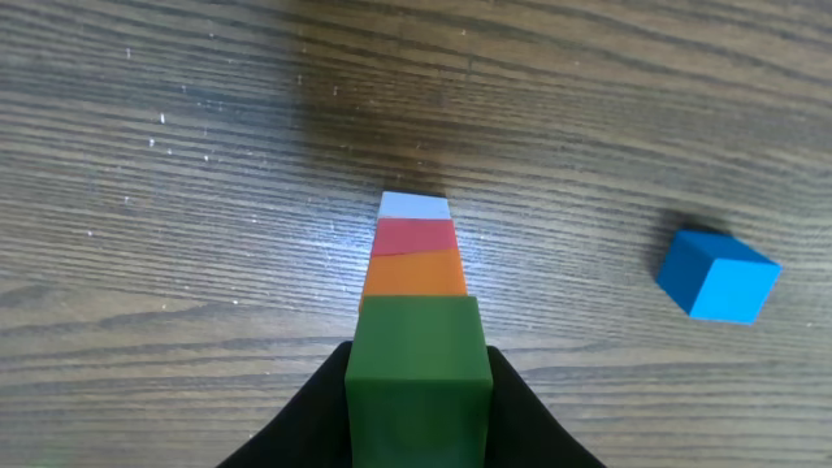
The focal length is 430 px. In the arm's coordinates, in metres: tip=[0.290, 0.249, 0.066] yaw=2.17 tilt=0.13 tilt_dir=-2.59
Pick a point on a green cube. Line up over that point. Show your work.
Green cube: at (420, 382)
Spot straight below the gripper: (415, 369)
Offset right in the image ≈ 0.002 m
Offset up in the image ≈ 0.015 m (measured parallel to the ground, though from here the point appears below the landing spot)
Image right, in the arm's axes = (cos(yaw), sin(yaw)) = (cos(2.17), sin(2.17)) = (-0.564, 0.826)
Image up, in the arm's axes = (-sin(yaw), cos(yaw)) = (-0.826, -0.564)
Move = offset right × image right + offset up × image up = 0.002 × (-0.564, 0.826) + 0.015 × (-0.826, -0.564) = (-0.014, -0.007) m
New position = tip + move = (0.290, 0.249) + (-0.014, -0.007) = (0.276, 0.242) m
Length of the move = √((-0.014)² + (-0.007)²) = 0.016 m
Lined up already (within 0.02 m)? 0.016 < 0.02, so yes
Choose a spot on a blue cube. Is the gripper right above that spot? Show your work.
Blue cube: at (718, 277)
Spot straight below the gripper: (415, 369)
Offset right in the image ≈ 0.112 m
Offset up in the image ≈ -0.003 m
Image right, in the arm's axes = (cos(yaw), sin(yaw)) = (cos(2.17), sin(2.17)) = (-0.564, 0.826)
Image up, in the arm's axes = (-sin(yaw), cos(yaw)) = (-0.826, -0.564)
Move = offset right × image right + offset up × image up = 0.112 × (-0.564, 0.826) + (-0.003) × (-0.826, -0.564) = (-0.061, 0.094) m
New position = tip + move = (0.290, 0.249) + (-0.061, 0.094) = (0.229, 0.343) m
Length of the move = √((-0.061)² + 0.094²) = 0.112 m
Lined up (within 0.02 m)? 0.112 ≥ 0.02, so no
